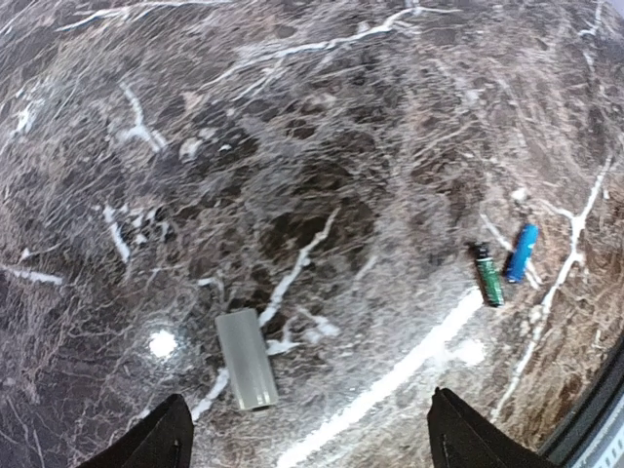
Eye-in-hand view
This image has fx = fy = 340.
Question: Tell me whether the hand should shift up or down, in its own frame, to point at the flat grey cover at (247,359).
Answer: Move down.

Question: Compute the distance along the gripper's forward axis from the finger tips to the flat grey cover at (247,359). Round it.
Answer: The flat grey cover at (247,359): 7 cm.

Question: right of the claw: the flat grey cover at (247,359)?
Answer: nope

